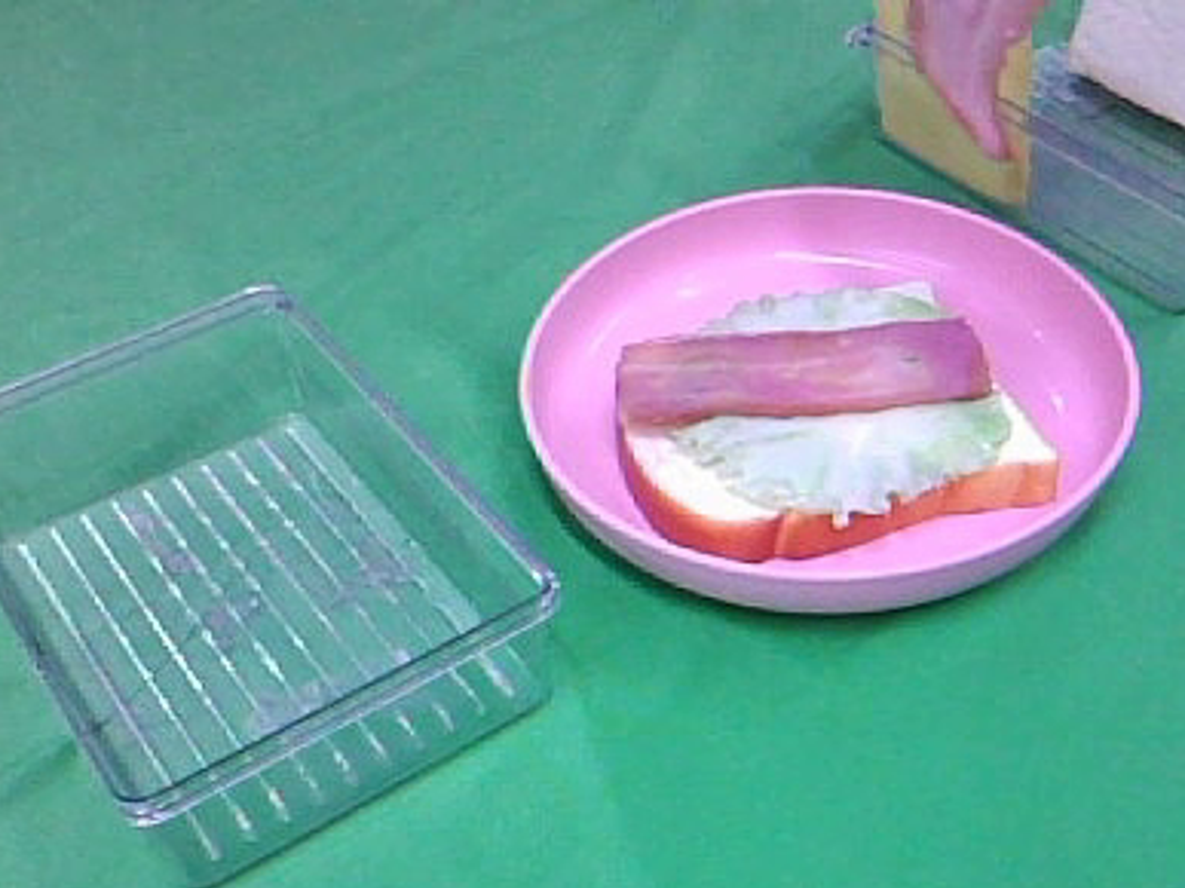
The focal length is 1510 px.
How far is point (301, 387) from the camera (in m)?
0.54
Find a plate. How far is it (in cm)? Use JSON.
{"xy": [708, 258], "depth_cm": 57.9}
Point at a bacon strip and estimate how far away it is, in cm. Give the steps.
Position in the image: (855, 368)
Endpoints: (616, 386), (985, 356)
Size in the image = √((985 − 616)² + (386 − 356)²) = 370 px
True size ≈ 12.6 cm
Depth = focal length × true size ÷ size in the image = 1510 × 12.6 ÷ 370 = 51.4 cm
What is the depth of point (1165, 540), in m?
0.50
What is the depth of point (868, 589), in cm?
45.8
